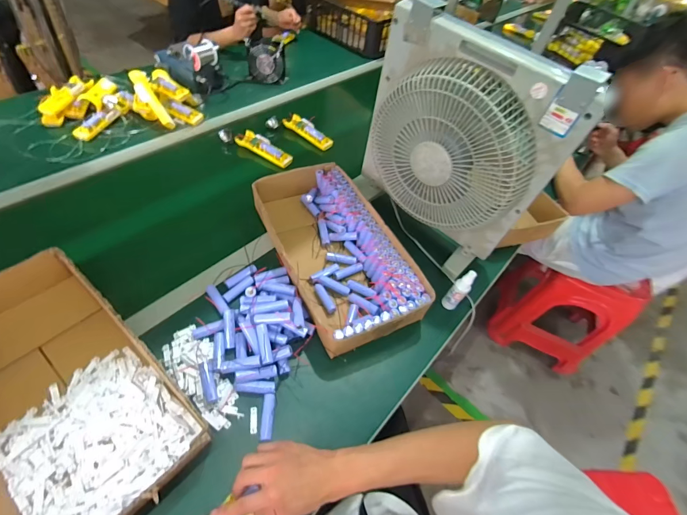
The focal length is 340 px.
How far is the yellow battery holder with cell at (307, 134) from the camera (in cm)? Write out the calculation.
Opposite edges: (285, 118), (330, 147)
Physical size ~ 15.9 cm
Size in the image = sqrt((330 - 285)**2 + (147 - 118)**2) = 54 px
Depth = focal length * physical size / size in the image = 340 * 15.9 / 54 = 100.1 cm
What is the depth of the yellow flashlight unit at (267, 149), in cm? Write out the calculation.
Opposite edges: (238, 134), (291, 163)
Physical size ~ 16.5 cm
Size in the image = sqrt((291 - 238)**2 + (163 - 134)**2) = 60 px
Depth = focal length * physical size / size in the image = 340 * 16.5 / 60 = 93.5 cm
